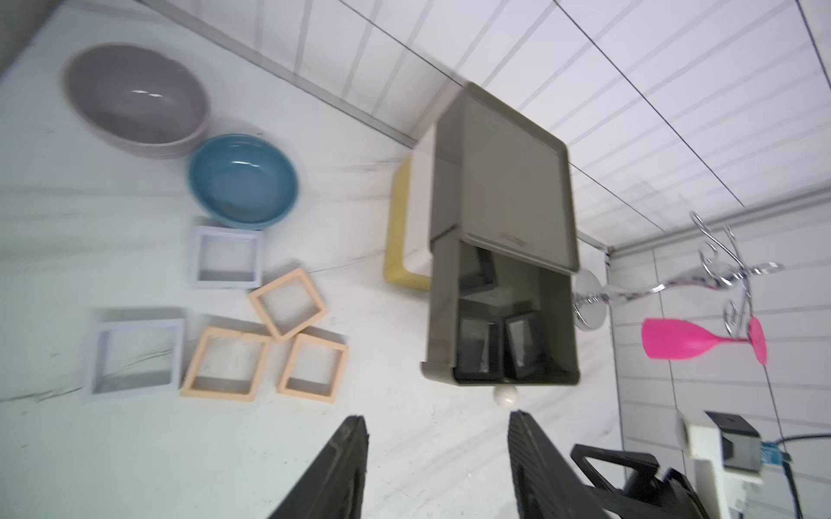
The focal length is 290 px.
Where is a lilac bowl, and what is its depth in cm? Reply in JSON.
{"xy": [134, 92], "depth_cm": 34.3}
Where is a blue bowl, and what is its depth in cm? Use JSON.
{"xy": [243, 177], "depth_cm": 38.9}
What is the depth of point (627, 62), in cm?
41.8
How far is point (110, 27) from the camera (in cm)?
35.8
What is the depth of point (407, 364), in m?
0.463
